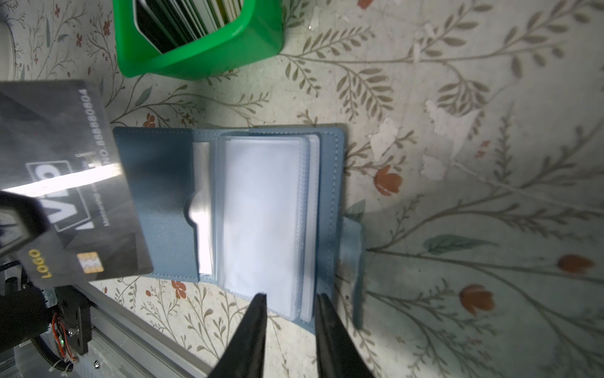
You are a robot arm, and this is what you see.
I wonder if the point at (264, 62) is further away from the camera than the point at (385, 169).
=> Yes
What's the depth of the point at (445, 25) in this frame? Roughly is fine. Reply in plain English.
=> The point at (445, 25) is at a depth of 9 cm.
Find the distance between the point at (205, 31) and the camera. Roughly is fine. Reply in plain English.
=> From the lens, the point at (205, 31) is about 12 cm away.
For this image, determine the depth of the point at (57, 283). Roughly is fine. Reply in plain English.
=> The z-distance from the camera to the point at (57, 283) is 11 cm.
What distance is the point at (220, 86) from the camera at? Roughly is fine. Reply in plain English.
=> The estimated depth of the point at (220, 86) from the camera is 14 cm.
